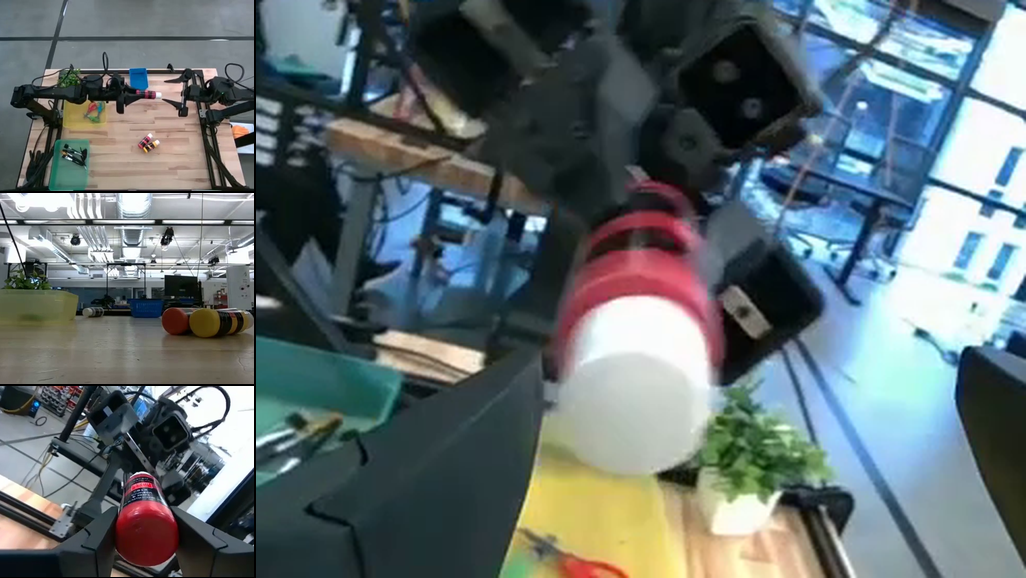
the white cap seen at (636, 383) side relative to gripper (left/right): left
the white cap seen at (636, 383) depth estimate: 0.113 m
